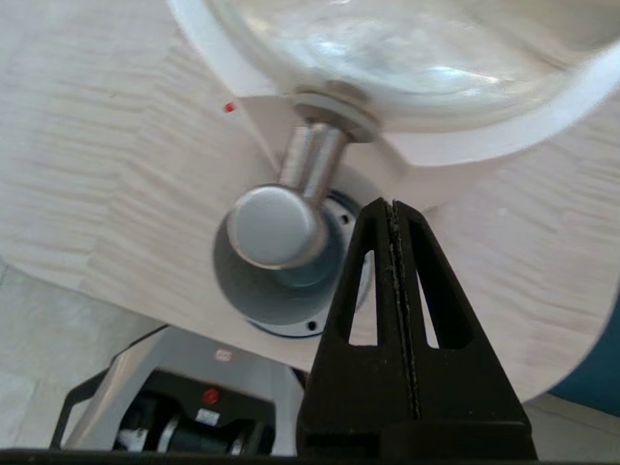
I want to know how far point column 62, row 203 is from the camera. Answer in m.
0.409 metres
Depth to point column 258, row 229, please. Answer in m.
0.125 metres
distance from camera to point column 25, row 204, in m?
0.411 metres
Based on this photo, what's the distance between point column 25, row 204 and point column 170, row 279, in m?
0.148 metres
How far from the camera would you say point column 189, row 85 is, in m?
0.409 metres
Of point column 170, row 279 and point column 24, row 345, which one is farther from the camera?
point column 24, row 345
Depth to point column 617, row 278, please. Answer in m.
0.371 metres
